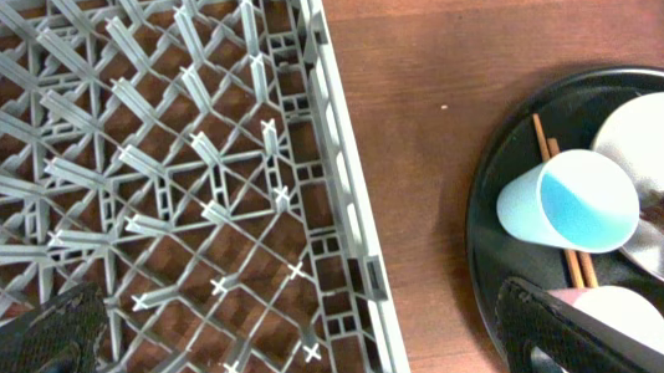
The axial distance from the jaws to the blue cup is 218 mm.
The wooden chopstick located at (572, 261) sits 367 mm from the camera.
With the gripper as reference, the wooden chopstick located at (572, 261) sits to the right.
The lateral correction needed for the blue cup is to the right.
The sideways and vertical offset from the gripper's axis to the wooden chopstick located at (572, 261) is 247 mm right and 174 mm down.
